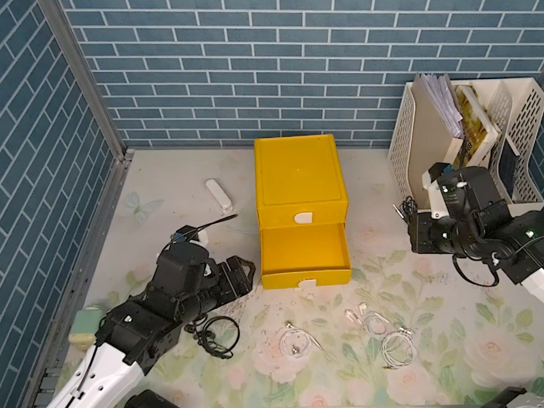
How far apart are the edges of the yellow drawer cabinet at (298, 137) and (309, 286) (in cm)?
33.2
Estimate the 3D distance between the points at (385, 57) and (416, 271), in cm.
53.6
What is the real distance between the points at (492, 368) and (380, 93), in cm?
70.9
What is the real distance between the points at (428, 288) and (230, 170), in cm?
62.4
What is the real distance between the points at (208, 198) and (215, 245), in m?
0.139
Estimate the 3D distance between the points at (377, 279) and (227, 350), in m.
0.373
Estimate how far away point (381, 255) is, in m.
1.005
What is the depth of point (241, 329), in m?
0.889
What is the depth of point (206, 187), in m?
1.107
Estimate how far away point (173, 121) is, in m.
1.193
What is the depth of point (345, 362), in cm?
84.8
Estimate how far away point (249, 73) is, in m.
1.068
